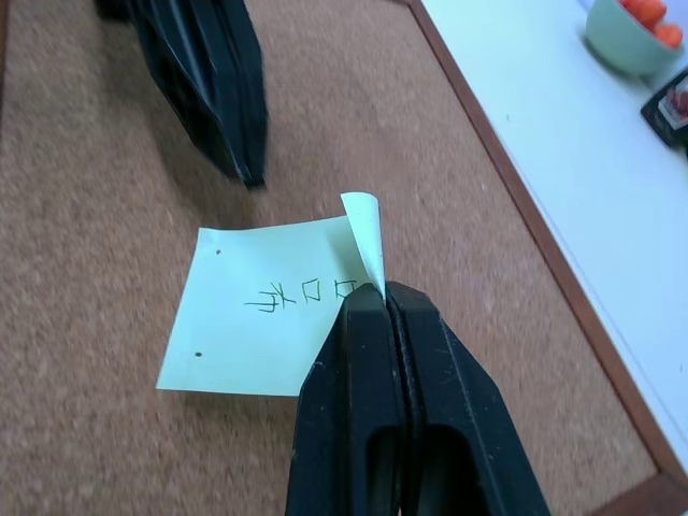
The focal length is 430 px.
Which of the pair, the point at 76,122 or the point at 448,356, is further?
the point at 76,122

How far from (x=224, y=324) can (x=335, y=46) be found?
0.710ft

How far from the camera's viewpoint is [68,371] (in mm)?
121

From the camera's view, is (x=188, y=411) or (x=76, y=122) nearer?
(x=188, y=411)

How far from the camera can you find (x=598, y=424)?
20.0 cm

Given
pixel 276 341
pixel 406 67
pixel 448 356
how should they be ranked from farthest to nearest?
pixel 406 67
pixel 276 341
pixel 448 356

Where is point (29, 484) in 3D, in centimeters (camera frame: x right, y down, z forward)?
(-7.8, 5.7, 10.5)

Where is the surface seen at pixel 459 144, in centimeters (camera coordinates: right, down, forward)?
(7.8, -7.3, 27.0)

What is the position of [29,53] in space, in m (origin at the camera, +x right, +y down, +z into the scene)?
(-0.125, -0.083, 0.168)

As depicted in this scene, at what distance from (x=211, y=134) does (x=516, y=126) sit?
11.43 inches

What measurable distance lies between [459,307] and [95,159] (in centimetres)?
16.6

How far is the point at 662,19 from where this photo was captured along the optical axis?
1.689ft

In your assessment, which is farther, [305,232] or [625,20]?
[625,20]

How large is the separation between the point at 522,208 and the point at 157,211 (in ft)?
0.697

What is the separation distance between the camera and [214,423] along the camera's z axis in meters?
0.130

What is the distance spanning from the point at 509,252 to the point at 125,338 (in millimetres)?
196

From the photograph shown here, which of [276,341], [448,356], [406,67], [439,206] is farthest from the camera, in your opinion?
[406,67]

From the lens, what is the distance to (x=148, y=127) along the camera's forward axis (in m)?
0.175

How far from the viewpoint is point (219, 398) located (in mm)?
134

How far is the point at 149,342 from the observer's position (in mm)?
134

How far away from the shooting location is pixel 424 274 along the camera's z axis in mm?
199

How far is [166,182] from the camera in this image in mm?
165

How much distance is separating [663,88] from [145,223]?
0.566 meters
